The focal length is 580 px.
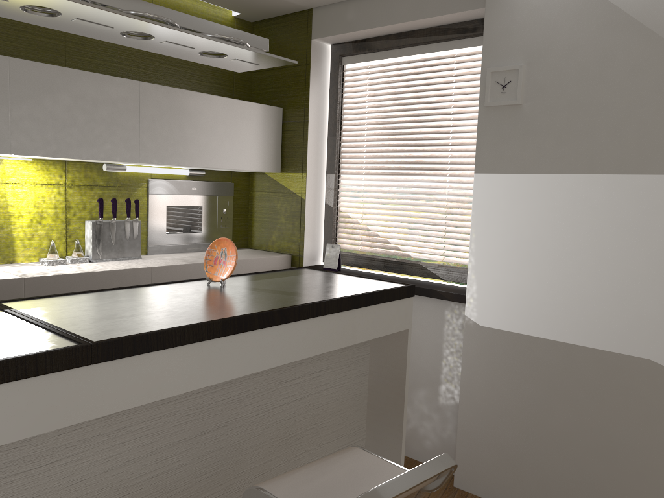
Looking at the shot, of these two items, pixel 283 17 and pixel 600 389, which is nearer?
pixel 600 389

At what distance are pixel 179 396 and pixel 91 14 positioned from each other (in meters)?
1.18

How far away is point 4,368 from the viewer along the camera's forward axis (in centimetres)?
126

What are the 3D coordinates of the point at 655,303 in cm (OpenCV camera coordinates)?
(134, 22, 238)

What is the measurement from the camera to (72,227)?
125 inches

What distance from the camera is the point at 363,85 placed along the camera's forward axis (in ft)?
12.0

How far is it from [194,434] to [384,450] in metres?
1.04

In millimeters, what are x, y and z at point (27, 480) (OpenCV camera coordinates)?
(-812, 617, 1534)

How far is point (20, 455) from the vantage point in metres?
1.51

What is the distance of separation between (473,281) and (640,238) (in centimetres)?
79

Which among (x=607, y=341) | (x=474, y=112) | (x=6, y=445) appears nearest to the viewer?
(x=6, y=445)

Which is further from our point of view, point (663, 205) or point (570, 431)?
point (570, 431)

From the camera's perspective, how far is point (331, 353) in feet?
8.08

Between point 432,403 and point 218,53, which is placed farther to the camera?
point 432,403

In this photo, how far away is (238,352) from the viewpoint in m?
1.78

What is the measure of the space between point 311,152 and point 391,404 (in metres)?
1.82

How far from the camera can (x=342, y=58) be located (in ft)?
12.3

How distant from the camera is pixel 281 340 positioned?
1.92 meters

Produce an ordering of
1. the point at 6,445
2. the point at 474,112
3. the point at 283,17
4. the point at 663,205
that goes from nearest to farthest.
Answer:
1. the point at 6,445
2. the point at 663,205
3. the point at 474,112
4. the point at 283,17

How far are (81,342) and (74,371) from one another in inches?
2.9

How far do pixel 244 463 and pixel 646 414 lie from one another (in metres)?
1.68

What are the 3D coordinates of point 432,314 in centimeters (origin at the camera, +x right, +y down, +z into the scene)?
(56, 36, 320)

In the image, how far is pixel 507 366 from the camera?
281 cm
